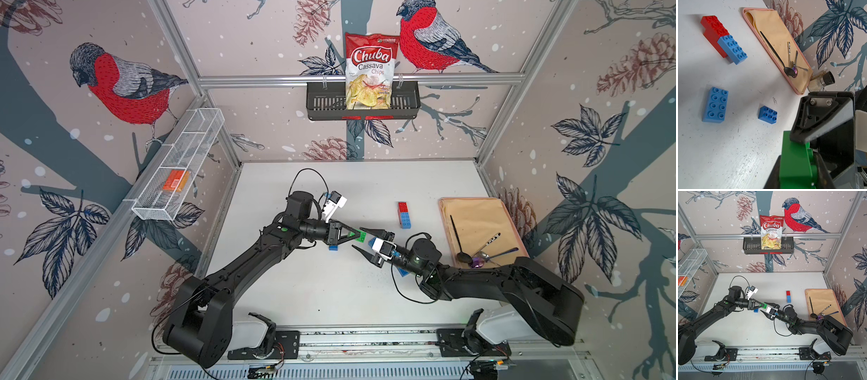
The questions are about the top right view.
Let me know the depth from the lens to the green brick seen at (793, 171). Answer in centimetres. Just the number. 7
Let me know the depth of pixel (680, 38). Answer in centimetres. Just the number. 28
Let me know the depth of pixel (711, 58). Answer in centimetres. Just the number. 31
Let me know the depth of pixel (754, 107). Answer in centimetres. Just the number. 34
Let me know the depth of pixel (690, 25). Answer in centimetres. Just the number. 31
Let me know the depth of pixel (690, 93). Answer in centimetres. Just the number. 26
